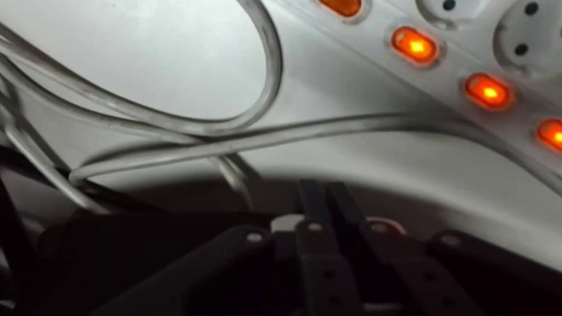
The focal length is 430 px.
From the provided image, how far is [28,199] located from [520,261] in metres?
0.340

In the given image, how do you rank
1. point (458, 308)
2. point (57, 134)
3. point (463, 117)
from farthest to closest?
1. point (57, 134)
2. point (463, 117)
3. point (458, 308)

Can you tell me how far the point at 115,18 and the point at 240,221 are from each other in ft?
0.484

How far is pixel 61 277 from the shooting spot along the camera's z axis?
23.9 cm

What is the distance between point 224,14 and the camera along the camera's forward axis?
0.829ft

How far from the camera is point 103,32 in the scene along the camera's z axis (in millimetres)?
267

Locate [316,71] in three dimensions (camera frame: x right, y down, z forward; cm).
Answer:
(2.1, -5.1, 26.0)

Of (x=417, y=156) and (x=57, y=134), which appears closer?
(x=417, y=156)

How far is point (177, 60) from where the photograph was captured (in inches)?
10.57

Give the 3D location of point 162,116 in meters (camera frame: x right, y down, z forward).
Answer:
(-0.078, -0.028, 0.282)

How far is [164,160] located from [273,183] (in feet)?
0.249

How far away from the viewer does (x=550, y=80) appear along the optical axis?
21.1 centimetres

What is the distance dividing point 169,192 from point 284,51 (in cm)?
13.2

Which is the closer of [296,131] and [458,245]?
[458,245]

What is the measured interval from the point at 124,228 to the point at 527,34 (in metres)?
0.240

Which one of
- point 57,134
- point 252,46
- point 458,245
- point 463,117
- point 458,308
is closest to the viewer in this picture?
point 458,308

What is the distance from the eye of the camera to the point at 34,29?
27.2 cm

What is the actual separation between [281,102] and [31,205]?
0.223 m

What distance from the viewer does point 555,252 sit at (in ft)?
0.960

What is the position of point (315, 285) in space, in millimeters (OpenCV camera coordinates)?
(7, 27, 94)

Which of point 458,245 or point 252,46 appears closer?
point 458,245

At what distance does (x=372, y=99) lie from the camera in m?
0.263

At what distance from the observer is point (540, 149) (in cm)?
22.7
